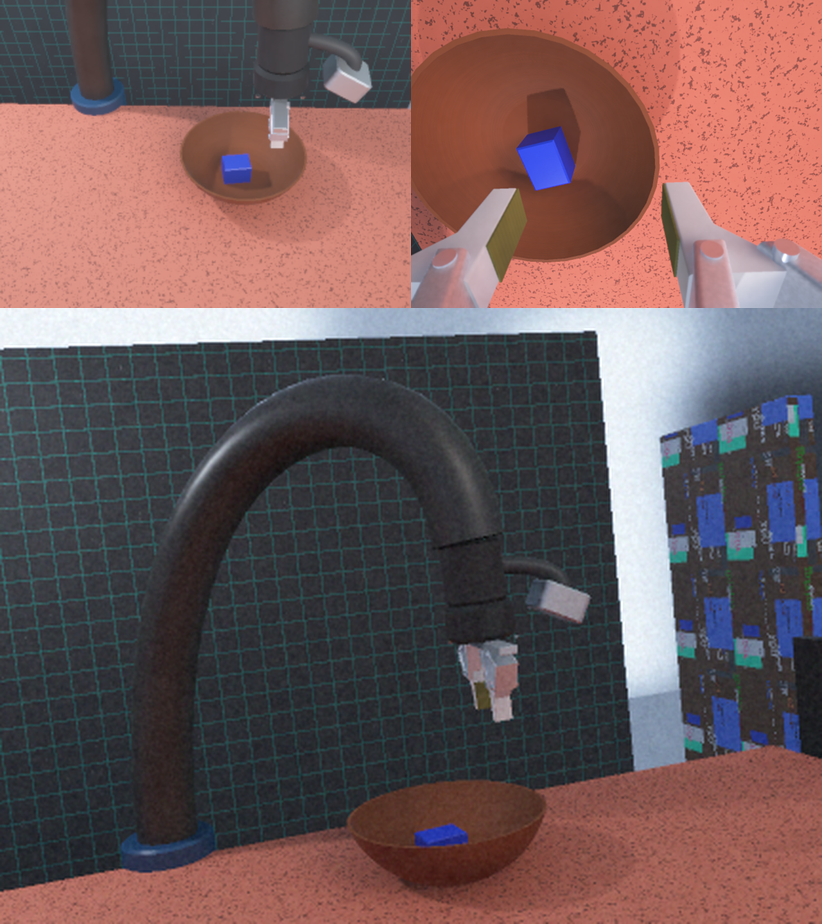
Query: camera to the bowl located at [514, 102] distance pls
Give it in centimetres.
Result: 21.0
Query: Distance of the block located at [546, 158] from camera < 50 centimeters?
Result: Yes.
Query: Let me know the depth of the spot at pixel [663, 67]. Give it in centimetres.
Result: 20.3
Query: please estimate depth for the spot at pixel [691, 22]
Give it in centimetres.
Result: 19.0
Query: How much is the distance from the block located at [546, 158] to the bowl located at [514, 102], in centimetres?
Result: 5.3
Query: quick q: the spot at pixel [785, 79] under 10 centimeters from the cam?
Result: No.
